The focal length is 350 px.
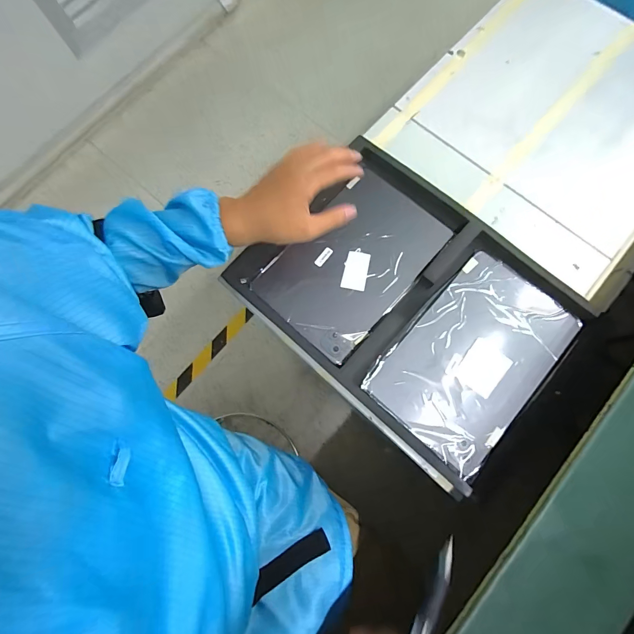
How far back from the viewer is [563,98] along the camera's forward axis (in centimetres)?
54.5

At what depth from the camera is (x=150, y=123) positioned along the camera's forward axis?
1.247 m

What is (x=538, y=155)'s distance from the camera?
1.743ft

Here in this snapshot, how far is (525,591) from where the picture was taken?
30.0 cm

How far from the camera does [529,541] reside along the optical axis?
31.4 centimetres

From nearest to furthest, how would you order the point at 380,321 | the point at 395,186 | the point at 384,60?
1. the point at 380,321
2. the point at 395,186
3. the point at 384,60

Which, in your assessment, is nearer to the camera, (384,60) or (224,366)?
(224,366)

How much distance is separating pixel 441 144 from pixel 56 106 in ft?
4.322

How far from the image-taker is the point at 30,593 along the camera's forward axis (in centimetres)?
16.6

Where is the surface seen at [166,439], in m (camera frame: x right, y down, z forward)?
(-0.127, 0.103, 0.292)

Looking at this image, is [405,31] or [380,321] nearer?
[380,321]

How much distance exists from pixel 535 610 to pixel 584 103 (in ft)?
2.179

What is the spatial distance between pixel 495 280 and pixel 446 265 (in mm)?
69

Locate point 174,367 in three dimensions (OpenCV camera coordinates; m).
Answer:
(-0.428, 0.152, 1.037)

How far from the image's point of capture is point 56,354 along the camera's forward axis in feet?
0.706

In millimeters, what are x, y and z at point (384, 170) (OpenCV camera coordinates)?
(101, -218, 514)

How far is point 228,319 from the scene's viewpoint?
1.085 metres

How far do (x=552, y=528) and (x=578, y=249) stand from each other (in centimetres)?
38.1

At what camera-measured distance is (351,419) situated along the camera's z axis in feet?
3.526

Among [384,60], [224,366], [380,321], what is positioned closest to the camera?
[380,321]

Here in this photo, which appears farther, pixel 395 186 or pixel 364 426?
pixel 364 426

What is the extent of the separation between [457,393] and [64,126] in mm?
1546

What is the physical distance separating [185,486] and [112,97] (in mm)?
1431
